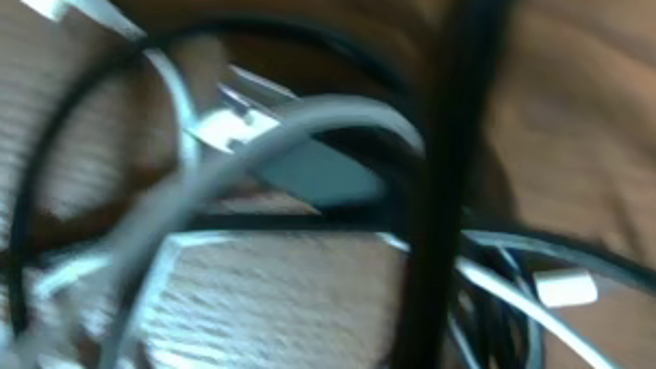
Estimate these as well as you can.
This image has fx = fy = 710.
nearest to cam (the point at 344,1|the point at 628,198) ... the point at 344,1
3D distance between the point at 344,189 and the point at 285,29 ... 3.5 centimetres
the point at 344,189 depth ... 14.6 centimetres
